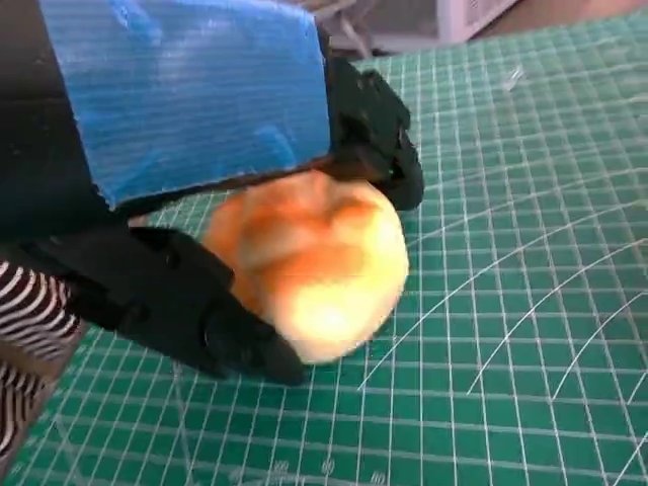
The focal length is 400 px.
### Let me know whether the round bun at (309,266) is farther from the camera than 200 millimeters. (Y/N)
N

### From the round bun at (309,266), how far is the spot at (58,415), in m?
I'd say 0.131 meters.

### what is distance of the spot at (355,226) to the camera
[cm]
Roughly 13.1 centimeters.

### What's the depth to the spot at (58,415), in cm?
Looks like 16.4 centimeters.

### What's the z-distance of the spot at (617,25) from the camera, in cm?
That's 23.8 centimeters.

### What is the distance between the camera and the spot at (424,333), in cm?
About 14.6 centimeters from the camera.

